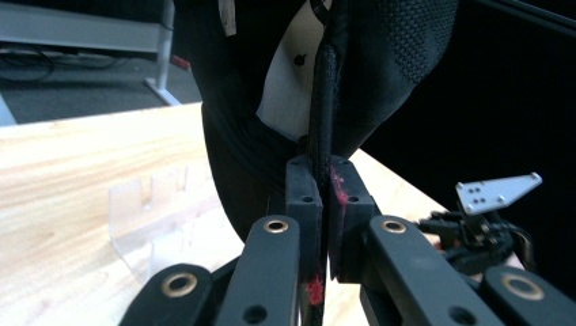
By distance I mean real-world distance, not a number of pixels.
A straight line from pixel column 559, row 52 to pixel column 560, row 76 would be 2.2 inches long.
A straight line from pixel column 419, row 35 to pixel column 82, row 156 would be 15.2 inches long.
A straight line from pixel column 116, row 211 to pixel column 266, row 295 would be 10.3 inches long.
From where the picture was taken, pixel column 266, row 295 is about 2.0 inches away.
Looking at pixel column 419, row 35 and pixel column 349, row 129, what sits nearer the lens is pixel column 419, row 35.
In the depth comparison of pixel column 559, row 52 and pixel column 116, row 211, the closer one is pixel column 116, row 211.
